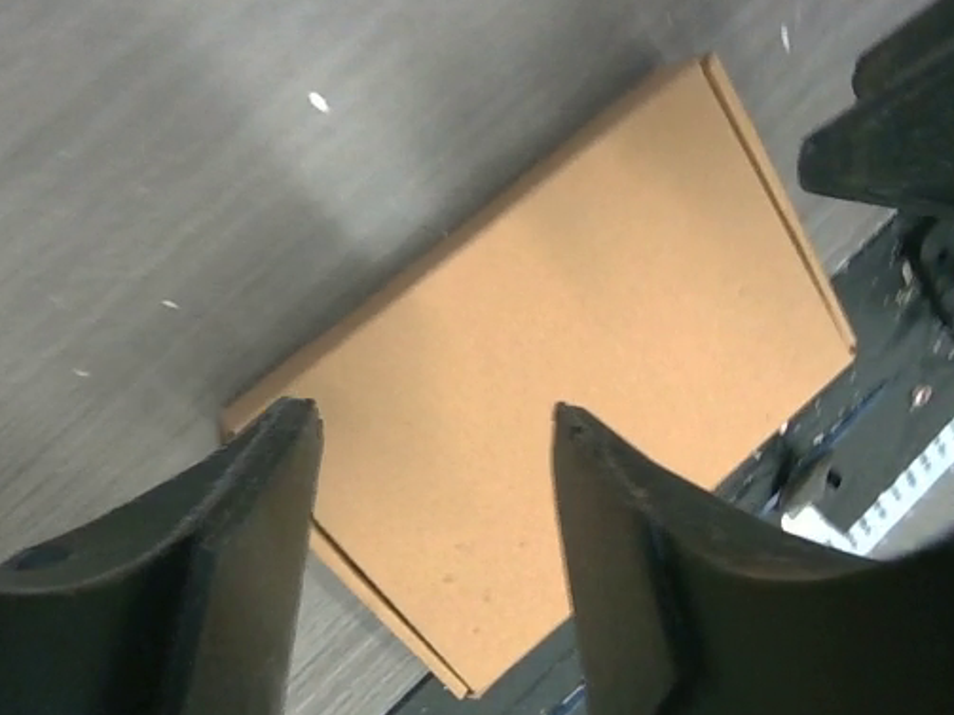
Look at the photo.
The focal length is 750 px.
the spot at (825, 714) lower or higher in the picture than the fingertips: Lower
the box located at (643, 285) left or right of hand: Right
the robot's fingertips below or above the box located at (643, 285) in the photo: Below
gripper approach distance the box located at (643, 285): 90mm
